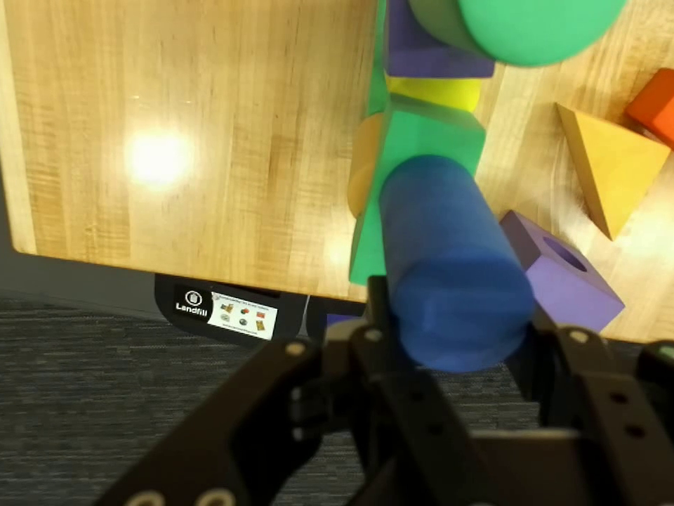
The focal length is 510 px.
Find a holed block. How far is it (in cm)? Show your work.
Location: (575, 296)
Edges: (505, 215), (603, 328)
Size in the image = sqrt((603 - 505)**2 + (328 - 215)**2) = 150 px
Actual size ~ 10.7 cm
Depth = focal length * actual size / size in the image = 510 * 10.7 / 150 = 36.4 cm
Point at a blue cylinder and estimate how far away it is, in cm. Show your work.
Location: (463, 303)
Edges: (387, 282), (509, 244)
Size in the image = sqrt((509 - 387)**2 + (282 - 244)**2) = 128 px
Actual size ~ 3.6 cm
Depth = focal length * actual size / size in the image = 510 * 3.6 / 128 = 14.3 cm
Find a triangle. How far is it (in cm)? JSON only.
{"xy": [619, 159], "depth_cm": 34.4}
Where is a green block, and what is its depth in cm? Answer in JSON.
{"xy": [428, 128], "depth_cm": 19.0}
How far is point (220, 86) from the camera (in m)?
0.372
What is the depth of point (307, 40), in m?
0.355
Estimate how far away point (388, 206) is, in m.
0.182
